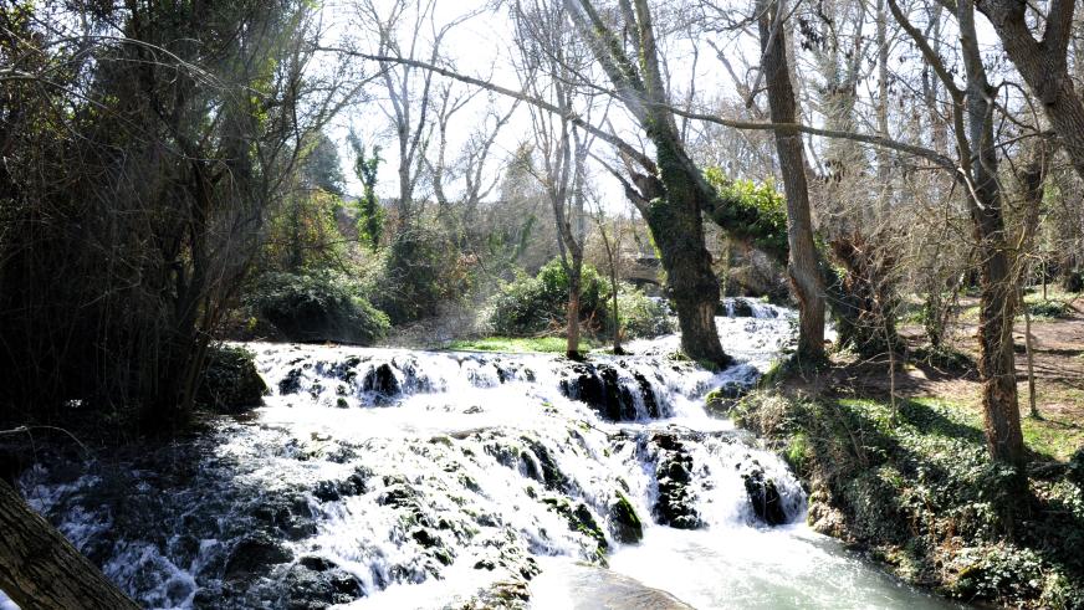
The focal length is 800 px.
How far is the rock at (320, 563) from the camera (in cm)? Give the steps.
Endpoints: (299, 561), (337, 566)
Actual size ≈ 30.8 cm
Size in pixels = sqrt((337 - 299)^2 + (566 - 561)^2) = 38 px
Distance = focal length * actual size / size in pixels = 800 * 30.8 / 38 = 648.4 cm
